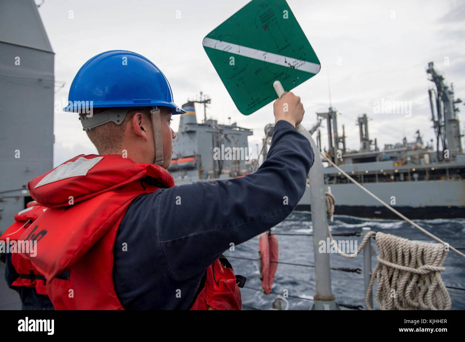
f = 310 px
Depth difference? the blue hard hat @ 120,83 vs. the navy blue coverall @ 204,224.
roughly 174 mm
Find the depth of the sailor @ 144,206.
roughly 656 mm
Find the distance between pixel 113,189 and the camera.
roughly 681 mm
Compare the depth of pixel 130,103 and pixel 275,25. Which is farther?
pixel 275,25
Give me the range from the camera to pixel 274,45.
roughly 929 mm
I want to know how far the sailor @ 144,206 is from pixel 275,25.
roughly 633 mm
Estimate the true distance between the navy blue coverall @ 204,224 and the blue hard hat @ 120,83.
roughly 439 mm
